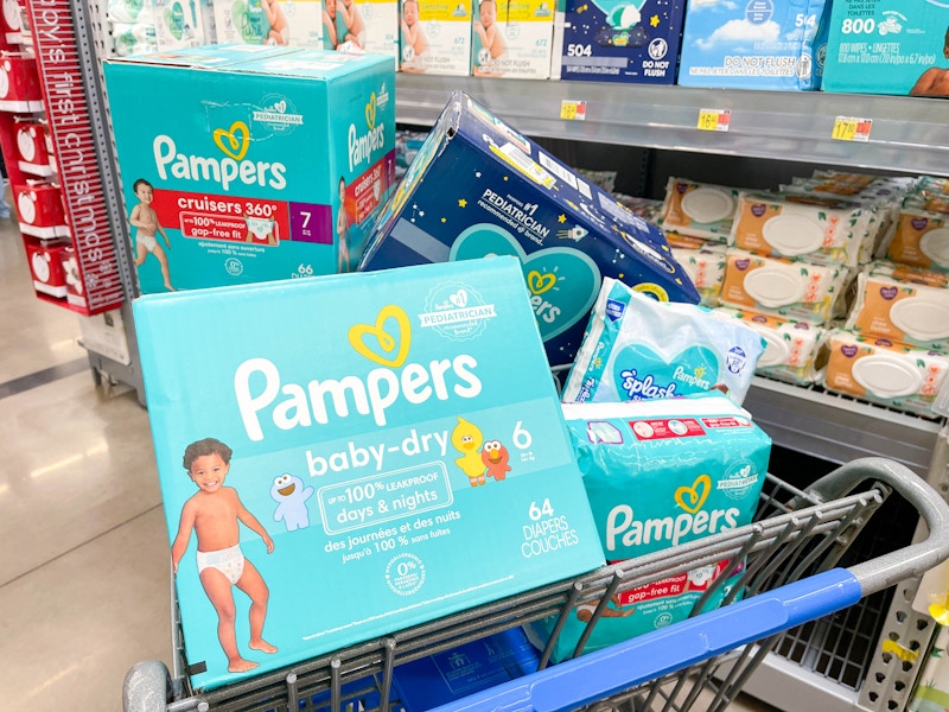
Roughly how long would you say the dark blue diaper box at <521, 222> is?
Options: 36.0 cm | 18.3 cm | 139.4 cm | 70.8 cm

36.0 cm

